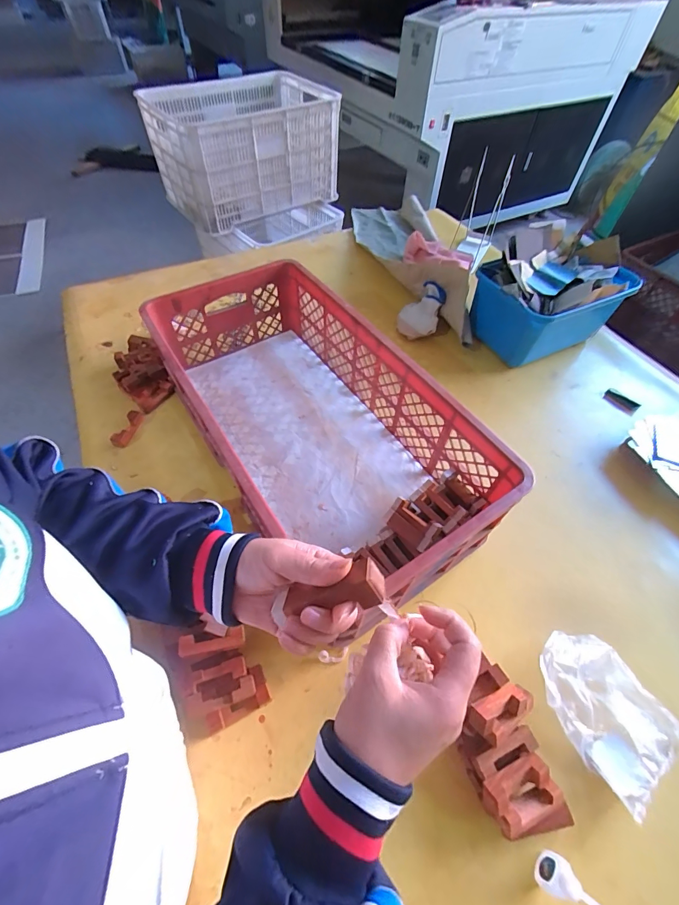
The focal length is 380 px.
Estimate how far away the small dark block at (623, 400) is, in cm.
82.1
